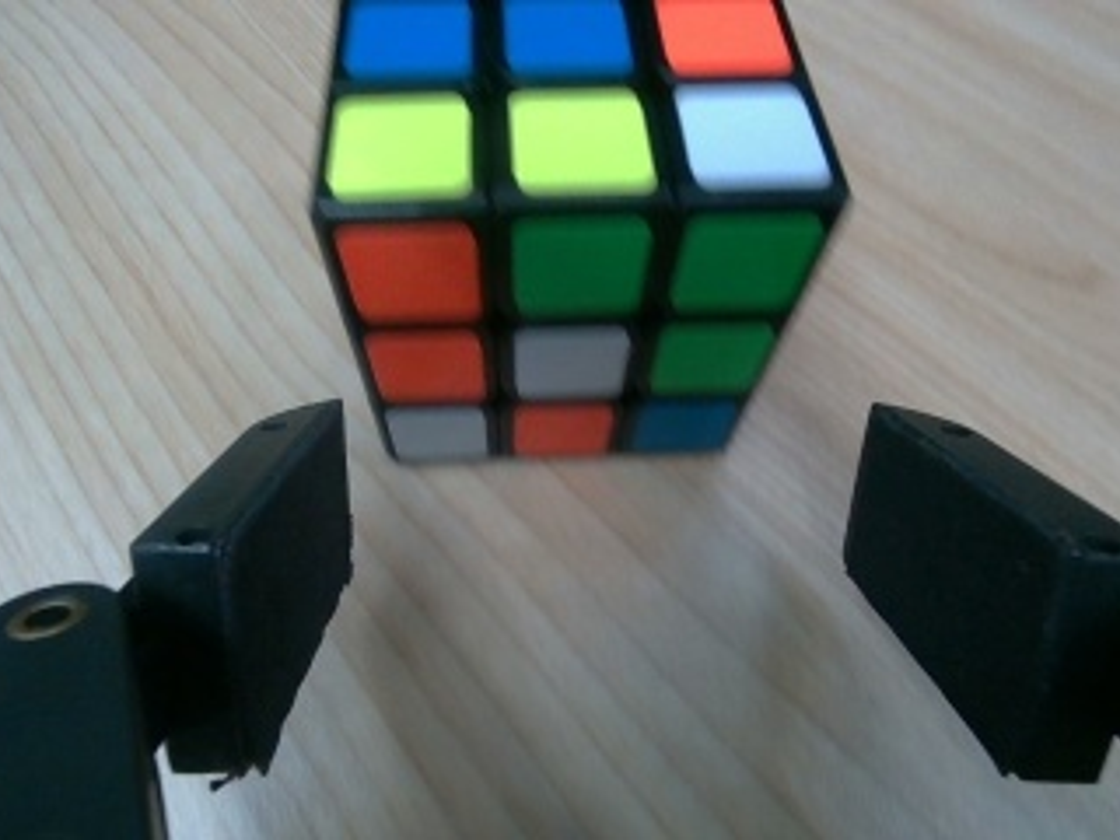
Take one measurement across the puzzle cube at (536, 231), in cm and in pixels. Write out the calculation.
True span ≈ 5.4 cm
Edges: (316, 231), (831, 231)
Apparent span = 831 - 316 = 515 px
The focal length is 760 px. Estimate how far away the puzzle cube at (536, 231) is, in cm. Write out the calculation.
Depth = focal length · true span / apparent span = 760 · 5.4 / 515 = 8.0 cm
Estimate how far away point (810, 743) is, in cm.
10.3
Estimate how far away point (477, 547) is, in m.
0.117
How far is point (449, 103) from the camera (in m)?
0.083
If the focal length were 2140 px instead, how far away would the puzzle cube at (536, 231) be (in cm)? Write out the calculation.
Depth = focal length · true span / apparent span = 2140 · 5.4 / 515 = 22.4 cm
